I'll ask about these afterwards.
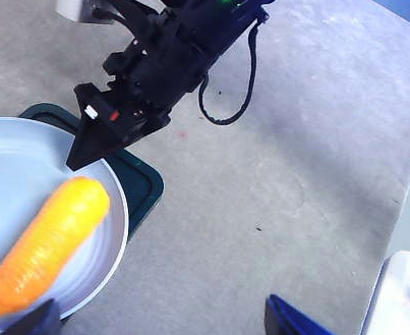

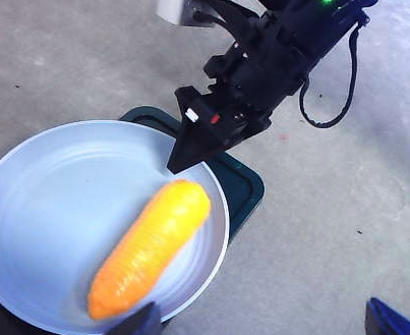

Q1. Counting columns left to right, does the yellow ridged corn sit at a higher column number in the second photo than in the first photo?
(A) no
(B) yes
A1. B

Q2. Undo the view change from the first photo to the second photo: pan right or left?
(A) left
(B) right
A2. B

